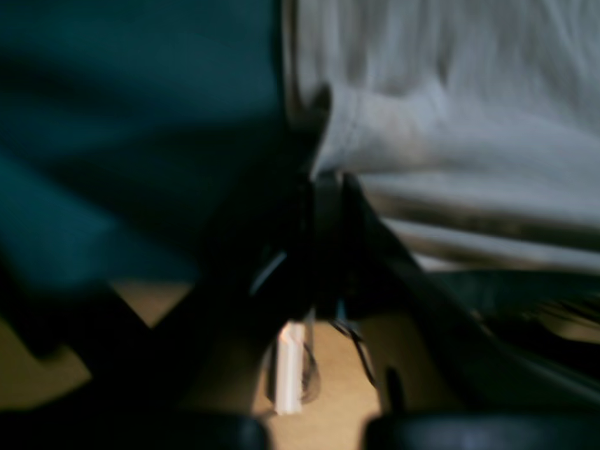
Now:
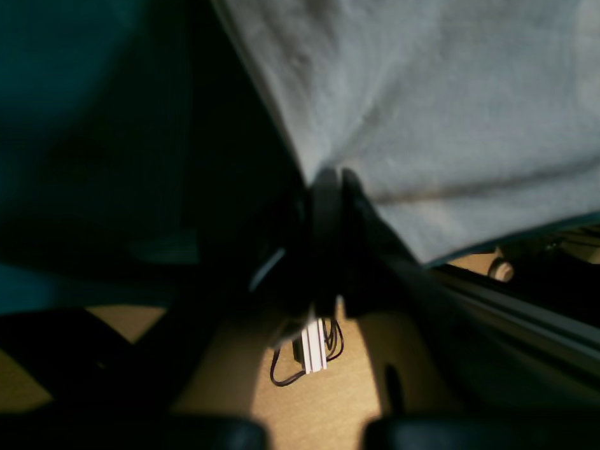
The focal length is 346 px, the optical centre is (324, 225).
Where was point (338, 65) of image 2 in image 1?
[468, 118]
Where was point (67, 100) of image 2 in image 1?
[235, 98]
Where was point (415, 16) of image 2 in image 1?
[527, 91]
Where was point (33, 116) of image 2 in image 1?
[203, 105]
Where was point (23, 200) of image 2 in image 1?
[175, 180]
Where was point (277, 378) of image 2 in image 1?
hidden
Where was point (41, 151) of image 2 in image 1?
[201, 138]
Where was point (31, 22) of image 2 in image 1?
[222, 24]
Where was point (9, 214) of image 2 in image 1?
[158, 191]
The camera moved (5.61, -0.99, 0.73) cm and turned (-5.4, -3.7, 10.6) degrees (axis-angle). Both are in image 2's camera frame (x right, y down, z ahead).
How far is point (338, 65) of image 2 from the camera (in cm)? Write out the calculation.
In image 1: (468, 118)
Lens distortion: small
With the camera's turn undone = (468, 118) rotated by (5.4, 3.7, -10.6) degrees = (474, 49)
Disparity in x = 474 - 338 = 136 px
Pixels from centre = 474 - 324 = 150 px
Depth = (focal length * move right - pixels from centre * move ahead) / disparity = (346 * 5.61 - 150 * 0.73) / 136 = (1941.06 - 109.5) / 136 = 1831.56 / 136 = 13.5 cm
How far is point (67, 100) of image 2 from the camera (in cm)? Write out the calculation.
In image 1: (235, 98)
Lens distortion: small
With the camera's turn undone = (235, 98) rotated by (5.4, 3.7, -10.6) degrees = (230, 79)
Disparity in x = 230 - 67 = 163 px
Pixels from centre = 230 - 324 = -94 px
Depth = (focal length * move right - pixels from centre * move ahead) / disparity = (346 * 5.61 - (-94) * 0.73) / 163 = (1941.06 - (-68.62)) / 163 = 2009.68 / 163 = 12.3 cm
